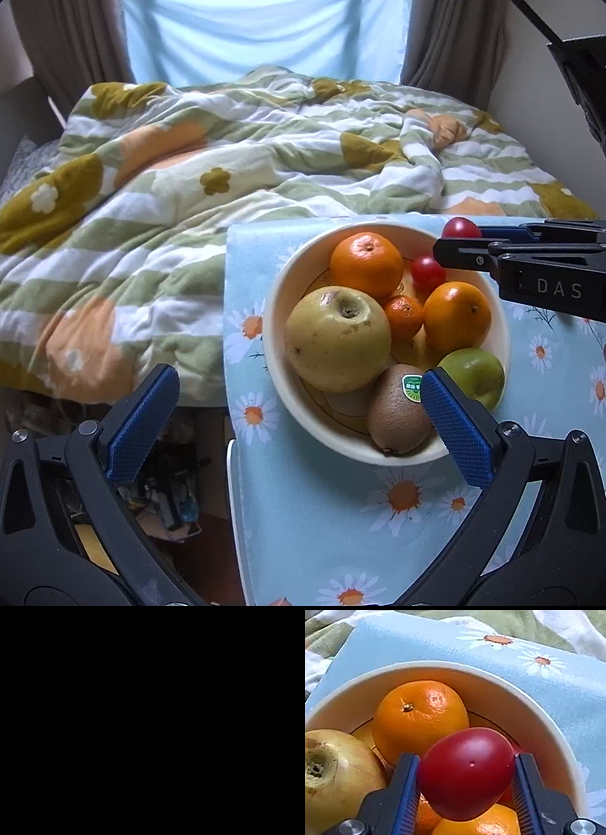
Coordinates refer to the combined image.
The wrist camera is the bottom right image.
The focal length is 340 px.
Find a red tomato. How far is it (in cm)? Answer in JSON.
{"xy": [466, 773], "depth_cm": 10.6}
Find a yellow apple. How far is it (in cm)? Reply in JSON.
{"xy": [322, 780], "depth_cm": 16.2}
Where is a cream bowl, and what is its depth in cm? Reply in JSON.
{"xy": [331, 708], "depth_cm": 22.2}
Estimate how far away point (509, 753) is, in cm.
11.5
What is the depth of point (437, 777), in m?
0.108
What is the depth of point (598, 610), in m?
0.472
